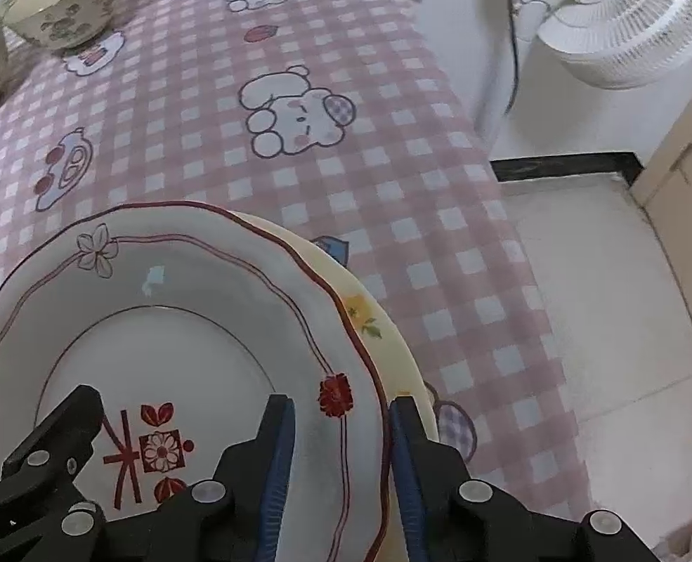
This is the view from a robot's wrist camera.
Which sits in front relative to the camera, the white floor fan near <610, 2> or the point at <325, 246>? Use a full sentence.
Between the white floor fan near <610, 2> and the point at <325, 246>, the one more in the foreground is the point at <325, 246>.

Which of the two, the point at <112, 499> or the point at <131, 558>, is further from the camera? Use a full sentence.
Comparing the point at <131, 558> and the point at <112, 499>, the more distant object is the point at <112, 499>.

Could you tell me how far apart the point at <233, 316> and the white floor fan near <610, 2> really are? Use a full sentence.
The segment joining the point at <233, 316> and the white floor fan near <610, 2> has a length of 20.7 inches.

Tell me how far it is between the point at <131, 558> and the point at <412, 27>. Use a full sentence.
As the crow flies, the point at <131, 558> to the point at <412, 27> is 13.1 inches.

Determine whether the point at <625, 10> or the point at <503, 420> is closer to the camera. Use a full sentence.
In the depth comparison of the point at <625, 10> and the point at <503, 420>, the closer one is the point at <503, 420>.

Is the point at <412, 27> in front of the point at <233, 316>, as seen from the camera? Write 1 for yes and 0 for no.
0

